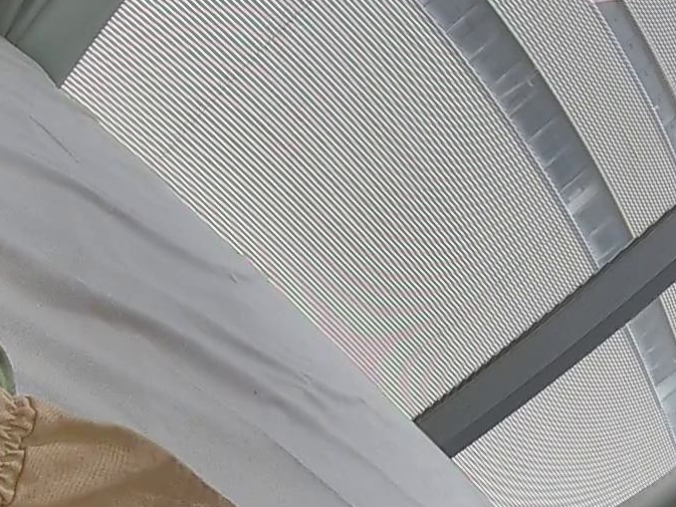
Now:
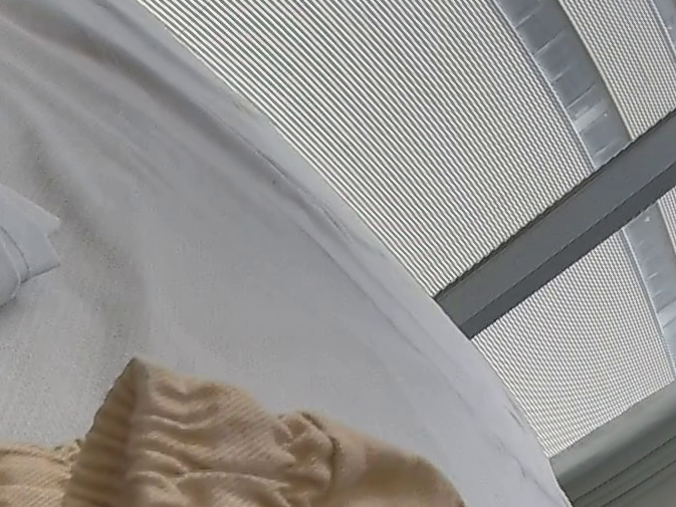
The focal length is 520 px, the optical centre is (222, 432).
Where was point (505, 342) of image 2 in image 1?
[516, 436]
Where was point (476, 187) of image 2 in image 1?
[483, 290]
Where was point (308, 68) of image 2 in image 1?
[323, 190]
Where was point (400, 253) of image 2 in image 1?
[411, 353]
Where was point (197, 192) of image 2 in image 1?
[210, 428]
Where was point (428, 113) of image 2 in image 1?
[436, 226]
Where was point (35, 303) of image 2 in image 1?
out of view
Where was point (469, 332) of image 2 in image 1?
[477, 426]
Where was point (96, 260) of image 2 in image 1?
out of view
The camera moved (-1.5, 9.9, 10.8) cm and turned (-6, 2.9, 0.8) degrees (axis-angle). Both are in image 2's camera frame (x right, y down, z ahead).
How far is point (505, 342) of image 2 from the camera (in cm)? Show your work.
Same point in image 1: (516, 436)
Lens distortion: too large to triangulate
Depth ~ 138.2 cm
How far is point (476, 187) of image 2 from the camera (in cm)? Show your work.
Same point in image 1: (483, 290)
Lens distortion: too large to triangulate
Depth ~ 117.7 cm
